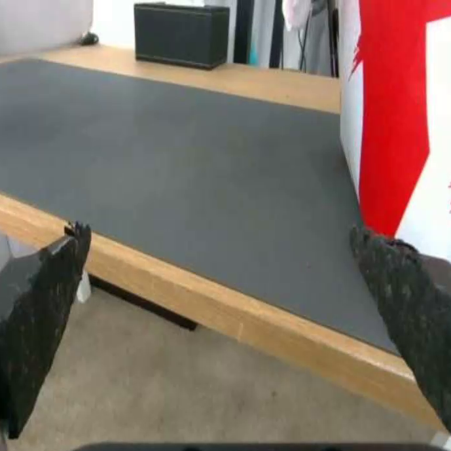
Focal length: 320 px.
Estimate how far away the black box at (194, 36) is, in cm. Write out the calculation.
True span ~ 22.4 cm
Edges: (136, 33), (227, 38)
Span in the image = sqrt((227 - 136)**2 + (38 - 33)**2) = 91 px
Distance from the camera = focal length * true span / span in the image = 320 * 22.4 / 91 = 78.8 cm
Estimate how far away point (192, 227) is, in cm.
30.4
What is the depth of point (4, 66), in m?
0.702
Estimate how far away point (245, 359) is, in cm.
121.1
